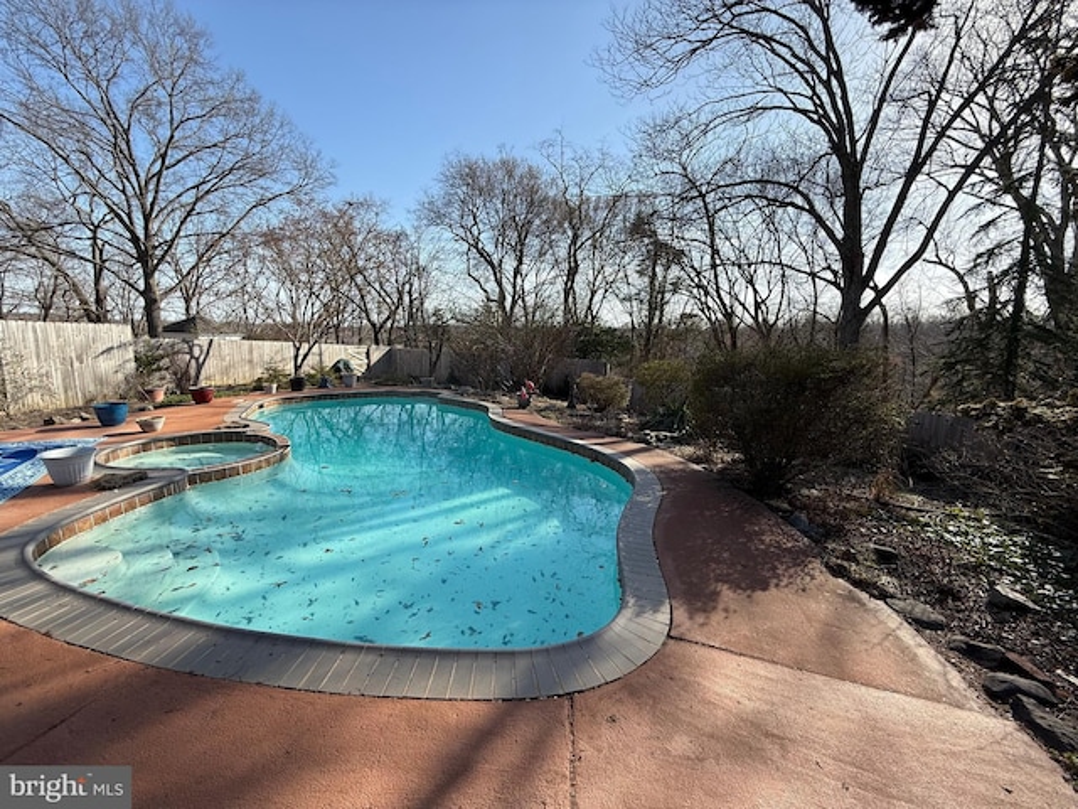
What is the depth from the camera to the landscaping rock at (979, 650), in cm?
251.4
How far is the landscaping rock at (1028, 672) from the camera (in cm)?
237.6
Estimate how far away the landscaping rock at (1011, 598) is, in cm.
295.7
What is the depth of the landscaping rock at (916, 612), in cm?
291.9
